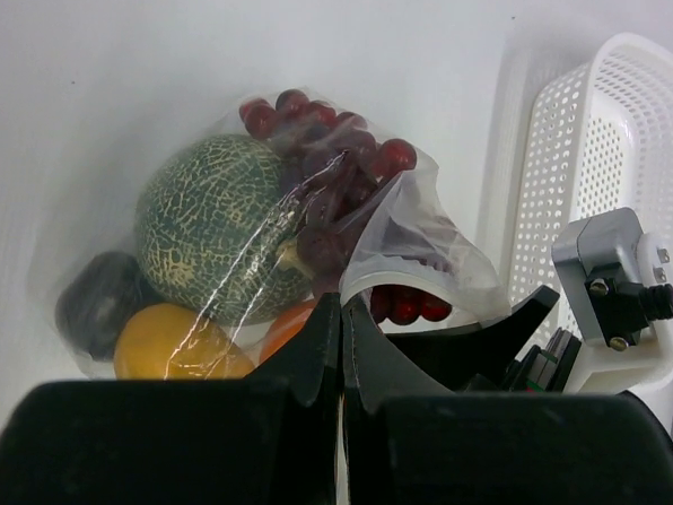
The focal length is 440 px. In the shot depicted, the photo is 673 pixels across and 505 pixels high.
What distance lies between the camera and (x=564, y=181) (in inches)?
16.04

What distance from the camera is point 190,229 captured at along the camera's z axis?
23.4cm

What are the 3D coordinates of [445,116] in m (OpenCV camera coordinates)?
(0.107, -0.133, 0.431)

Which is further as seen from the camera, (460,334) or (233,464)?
(460,334)

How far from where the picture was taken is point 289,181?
22.6 centimetres

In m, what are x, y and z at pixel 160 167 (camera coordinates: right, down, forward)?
(-0.127, -0.061, 0.317)

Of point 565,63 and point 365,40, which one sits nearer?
point 365,40

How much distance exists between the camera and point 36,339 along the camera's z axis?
11.38 inches

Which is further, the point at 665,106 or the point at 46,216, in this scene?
the point at 665,106

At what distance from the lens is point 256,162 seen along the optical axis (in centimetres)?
23.7

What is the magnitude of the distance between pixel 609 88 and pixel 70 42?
1.780 ft

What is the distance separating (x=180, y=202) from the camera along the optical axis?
240 millimetres

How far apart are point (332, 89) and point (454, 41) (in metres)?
0.151

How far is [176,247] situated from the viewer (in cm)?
23.5

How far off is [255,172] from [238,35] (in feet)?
0.541

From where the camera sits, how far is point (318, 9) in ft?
1.202

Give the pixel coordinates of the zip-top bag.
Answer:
[412,225]

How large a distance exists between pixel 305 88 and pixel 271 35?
0.048 m
